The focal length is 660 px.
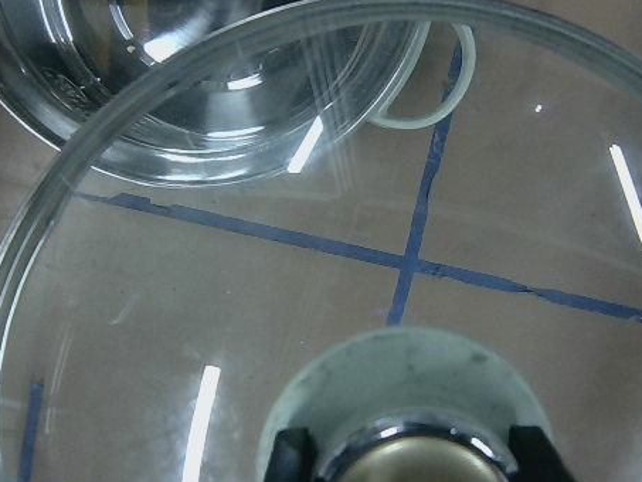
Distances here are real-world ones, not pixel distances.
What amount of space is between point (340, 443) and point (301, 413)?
0.02m

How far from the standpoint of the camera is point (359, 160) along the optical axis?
463 millimetres

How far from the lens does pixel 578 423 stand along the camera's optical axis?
499mm

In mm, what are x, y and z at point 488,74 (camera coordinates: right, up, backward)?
(116, 116, -450)

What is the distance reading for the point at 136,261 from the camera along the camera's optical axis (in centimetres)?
47.9

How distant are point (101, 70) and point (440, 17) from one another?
272 mm

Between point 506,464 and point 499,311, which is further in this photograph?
point 499,311

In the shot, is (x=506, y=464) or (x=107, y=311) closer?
(x=506, y=464)

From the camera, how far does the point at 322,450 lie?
0.475ft

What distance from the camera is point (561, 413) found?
49.7cm

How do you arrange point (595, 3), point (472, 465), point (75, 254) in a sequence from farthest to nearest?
point (75, 254) → point (595, 3) → point (472, 465)

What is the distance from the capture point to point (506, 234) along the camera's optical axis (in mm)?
473

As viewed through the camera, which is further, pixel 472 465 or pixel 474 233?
pixel 474 233

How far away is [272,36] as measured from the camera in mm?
184

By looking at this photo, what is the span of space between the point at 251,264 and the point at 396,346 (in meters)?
0.33

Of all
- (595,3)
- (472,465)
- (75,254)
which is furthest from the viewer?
(75,254)

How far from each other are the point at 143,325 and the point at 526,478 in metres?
0.39

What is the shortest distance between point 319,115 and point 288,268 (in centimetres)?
15.6

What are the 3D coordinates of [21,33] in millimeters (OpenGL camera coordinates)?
(-154, 107, -347)

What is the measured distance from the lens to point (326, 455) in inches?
5.50

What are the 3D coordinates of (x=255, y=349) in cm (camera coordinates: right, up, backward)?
(-4.8, -8.0, -49.0)

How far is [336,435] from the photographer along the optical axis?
0.472 ft

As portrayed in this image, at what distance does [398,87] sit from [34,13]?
0.20 m
